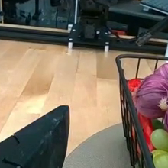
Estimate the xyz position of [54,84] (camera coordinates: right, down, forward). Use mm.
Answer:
(-69, 0, 598)

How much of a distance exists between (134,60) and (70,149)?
18.11 inches

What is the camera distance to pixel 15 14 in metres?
3.201

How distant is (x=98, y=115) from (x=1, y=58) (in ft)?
1.248

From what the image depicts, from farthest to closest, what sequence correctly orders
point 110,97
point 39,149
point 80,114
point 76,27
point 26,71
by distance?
point 76,27, point 26,71, point 110,97, point 80,114, point 39,149

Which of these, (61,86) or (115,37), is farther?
(115,37)

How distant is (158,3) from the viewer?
4.185ft

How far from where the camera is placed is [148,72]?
696mm

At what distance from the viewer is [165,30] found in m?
0.884

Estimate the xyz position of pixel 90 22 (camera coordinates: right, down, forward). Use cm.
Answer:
(2.1, -19.3, 77.0)

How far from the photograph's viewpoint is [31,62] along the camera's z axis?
72.0 cm

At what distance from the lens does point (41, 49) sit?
83.0cm

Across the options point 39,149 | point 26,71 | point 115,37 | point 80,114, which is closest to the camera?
point 39,149

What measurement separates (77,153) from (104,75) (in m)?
0.323

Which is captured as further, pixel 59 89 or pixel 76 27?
pixel 76 27

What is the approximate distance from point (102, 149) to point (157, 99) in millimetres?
171

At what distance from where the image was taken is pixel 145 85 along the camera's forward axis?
272 millimetres

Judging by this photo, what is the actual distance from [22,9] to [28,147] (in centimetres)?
334.7

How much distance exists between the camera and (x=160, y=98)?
0.856ft

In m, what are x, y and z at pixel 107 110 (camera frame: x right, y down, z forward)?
(0.049, 0.054, 0.510)

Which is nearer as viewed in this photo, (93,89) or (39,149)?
(39,149)

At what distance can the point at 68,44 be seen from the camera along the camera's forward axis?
2.905 ft
